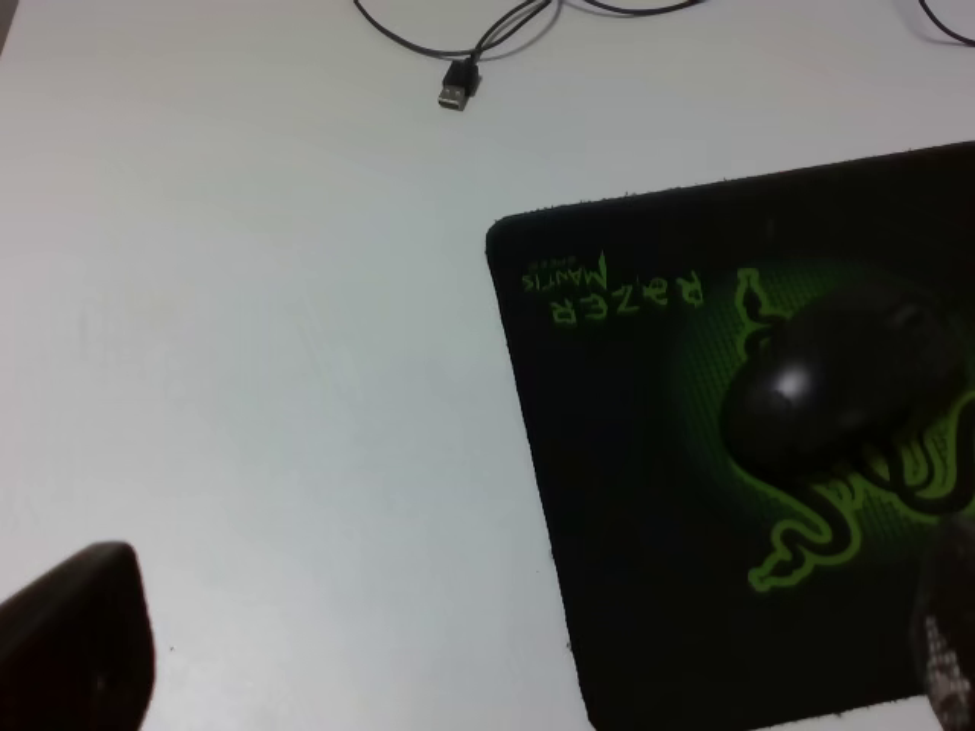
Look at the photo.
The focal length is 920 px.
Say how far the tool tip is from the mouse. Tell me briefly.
The mouse lies roughly 0.266 metres from the fingertips.
